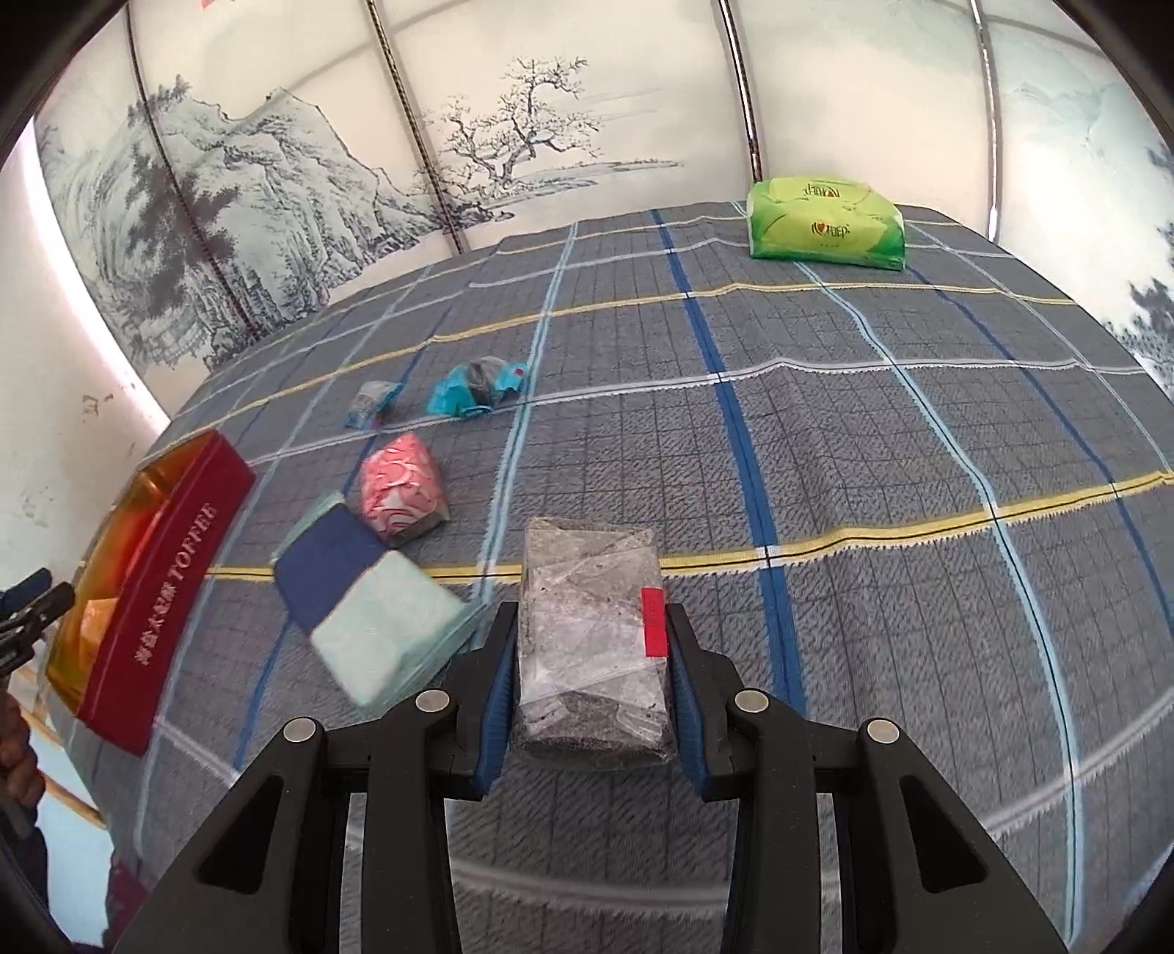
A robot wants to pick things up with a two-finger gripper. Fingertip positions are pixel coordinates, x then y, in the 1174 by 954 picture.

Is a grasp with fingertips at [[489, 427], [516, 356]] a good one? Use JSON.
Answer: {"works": true}

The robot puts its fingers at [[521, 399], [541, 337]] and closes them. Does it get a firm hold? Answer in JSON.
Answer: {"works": false, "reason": "finger_hits_object"}

